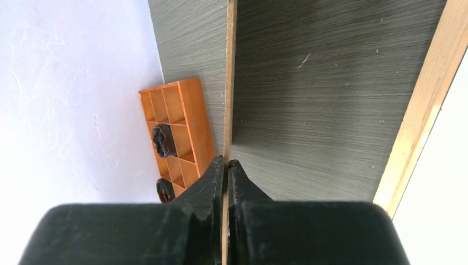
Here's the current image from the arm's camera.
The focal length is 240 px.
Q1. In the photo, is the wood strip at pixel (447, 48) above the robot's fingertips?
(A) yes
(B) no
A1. (A) yes

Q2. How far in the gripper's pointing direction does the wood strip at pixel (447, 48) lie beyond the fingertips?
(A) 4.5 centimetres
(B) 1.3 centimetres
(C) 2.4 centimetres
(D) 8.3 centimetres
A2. (D) 8.3 centimetres

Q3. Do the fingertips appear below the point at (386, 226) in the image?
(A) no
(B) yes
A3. (A) no

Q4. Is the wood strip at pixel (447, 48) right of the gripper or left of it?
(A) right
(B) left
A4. (A) right

